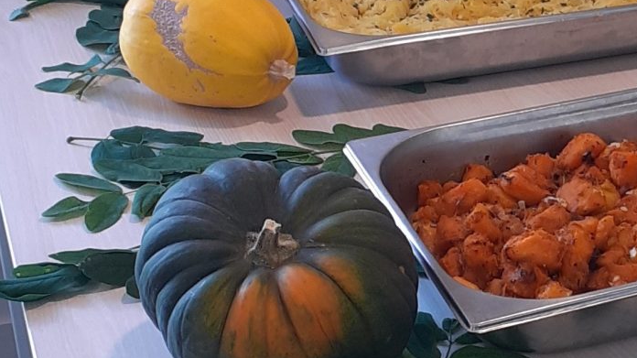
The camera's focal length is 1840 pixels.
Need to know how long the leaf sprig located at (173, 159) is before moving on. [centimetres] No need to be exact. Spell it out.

twenty-nine centimetres

